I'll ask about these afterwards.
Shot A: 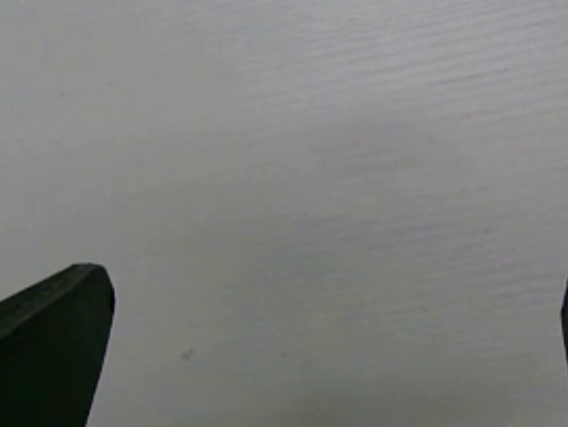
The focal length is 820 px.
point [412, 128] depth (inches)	12.2
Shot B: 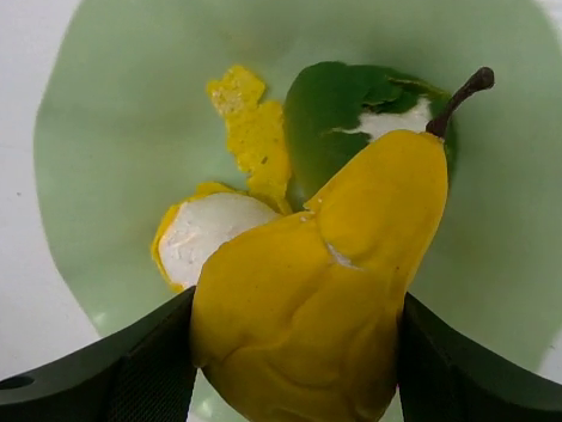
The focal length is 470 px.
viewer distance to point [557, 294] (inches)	6.5
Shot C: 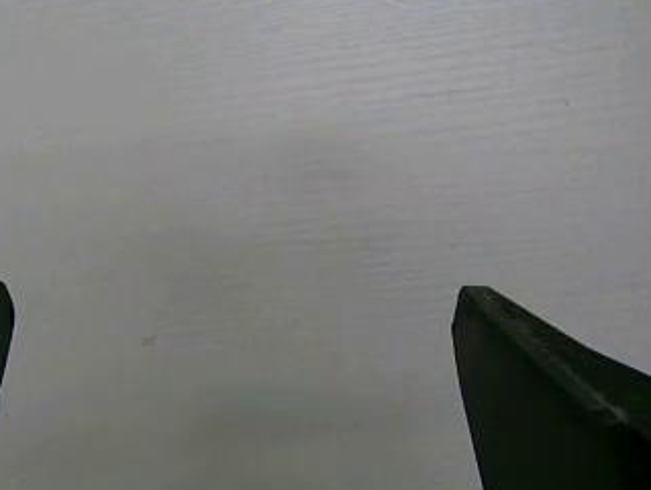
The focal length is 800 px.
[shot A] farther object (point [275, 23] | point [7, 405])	point [275, 23]
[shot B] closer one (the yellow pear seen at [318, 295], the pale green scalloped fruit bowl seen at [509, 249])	yellow pear
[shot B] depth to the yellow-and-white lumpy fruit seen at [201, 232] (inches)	8.2
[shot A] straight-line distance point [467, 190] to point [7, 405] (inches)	9.0
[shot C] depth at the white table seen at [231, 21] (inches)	12.2
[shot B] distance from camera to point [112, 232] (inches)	8.9
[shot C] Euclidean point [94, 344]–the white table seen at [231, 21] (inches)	5.5
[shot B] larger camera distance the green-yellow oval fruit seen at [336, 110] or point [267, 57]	point [267, 57]
